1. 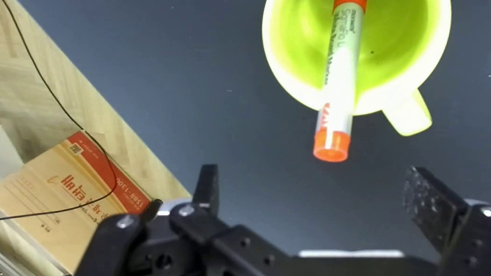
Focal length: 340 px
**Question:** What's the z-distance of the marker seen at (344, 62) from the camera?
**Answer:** 7.0 in

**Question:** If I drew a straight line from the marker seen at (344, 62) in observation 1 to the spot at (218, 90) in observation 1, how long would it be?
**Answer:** 5.9 in

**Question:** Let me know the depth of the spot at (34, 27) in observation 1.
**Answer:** 48.8 in

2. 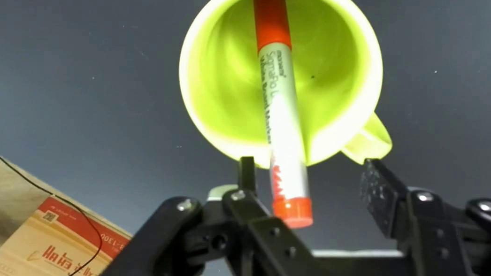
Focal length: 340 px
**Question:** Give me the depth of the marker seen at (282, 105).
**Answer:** 6.3 in

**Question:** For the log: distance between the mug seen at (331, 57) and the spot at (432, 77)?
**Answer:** 2.9 in

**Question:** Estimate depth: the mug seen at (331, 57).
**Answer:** 8.6 in

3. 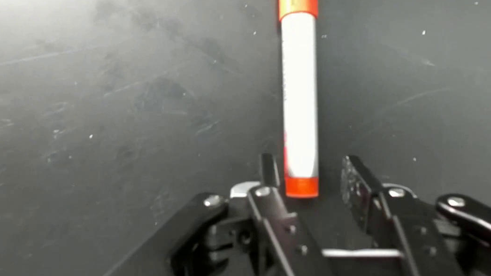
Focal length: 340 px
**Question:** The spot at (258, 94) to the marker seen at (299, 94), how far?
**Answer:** 0.9 in

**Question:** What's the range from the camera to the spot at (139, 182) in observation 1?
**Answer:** 56.5 in

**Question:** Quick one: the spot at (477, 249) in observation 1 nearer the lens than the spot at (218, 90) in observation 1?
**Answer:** yes

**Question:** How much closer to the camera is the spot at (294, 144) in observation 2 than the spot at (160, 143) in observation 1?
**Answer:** 7.9 in

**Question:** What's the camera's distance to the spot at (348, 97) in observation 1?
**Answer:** 6.7 in

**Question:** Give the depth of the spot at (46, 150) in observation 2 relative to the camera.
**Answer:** 11.7 in

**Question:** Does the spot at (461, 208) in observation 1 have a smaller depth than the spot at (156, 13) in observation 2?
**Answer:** yes

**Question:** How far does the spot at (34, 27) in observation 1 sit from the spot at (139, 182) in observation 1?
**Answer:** 27.1 in

